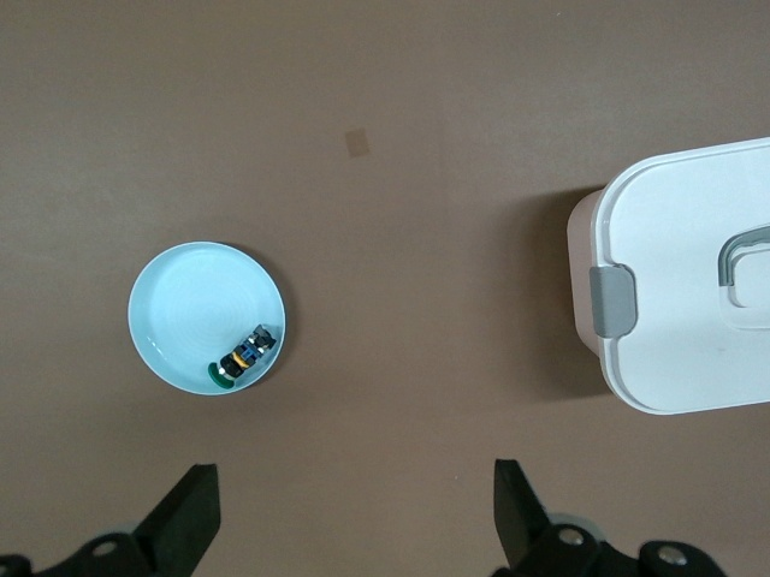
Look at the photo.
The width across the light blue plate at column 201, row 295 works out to 18.4 centimetres.
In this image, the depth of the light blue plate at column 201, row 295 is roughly 55.9 centimetres.
